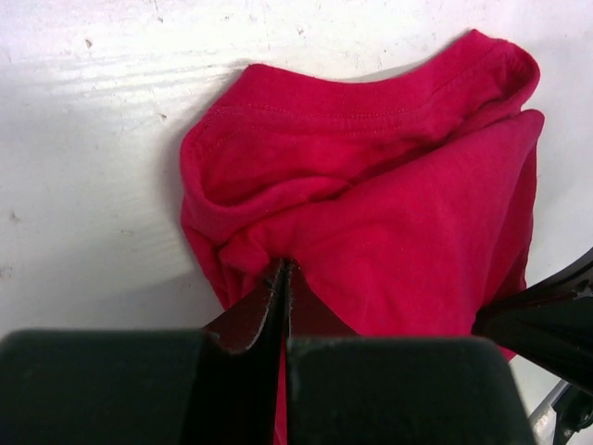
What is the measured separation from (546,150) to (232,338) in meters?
0.300

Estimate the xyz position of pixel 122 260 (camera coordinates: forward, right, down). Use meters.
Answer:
(0.120, -0.060, 0.012)

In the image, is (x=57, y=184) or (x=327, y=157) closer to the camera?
(x=57, y=184)

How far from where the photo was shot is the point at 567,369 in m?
0.212

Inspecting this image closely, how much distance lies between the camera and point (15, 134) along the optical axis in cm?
9.8

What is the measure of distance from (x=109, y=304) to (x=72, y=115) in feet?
0.201

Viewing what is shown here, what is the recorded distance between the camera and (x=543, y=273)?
1.072 ft

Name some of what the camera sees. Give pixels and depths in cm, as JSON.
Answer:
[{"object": "fabric", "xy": [371, 213], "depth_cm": 15.6}]

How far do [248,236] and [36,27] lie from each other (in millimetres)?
86

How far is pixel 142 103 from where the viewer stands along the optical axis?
0.114 m

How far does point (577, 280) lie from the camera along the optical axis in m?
0.201

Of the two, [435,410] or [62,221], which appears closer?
[435,410]

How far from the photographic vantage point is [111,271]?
11.9 cm

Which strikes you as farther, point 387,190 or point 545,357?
point 545,357

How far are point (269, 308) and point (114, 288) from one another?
60mm

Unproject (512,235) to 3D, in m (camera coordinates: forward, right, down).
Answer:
(0.234, 0.138, 0.007)

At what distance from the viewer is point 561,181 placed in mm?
308

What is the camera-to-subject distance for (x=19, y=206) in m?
0.102
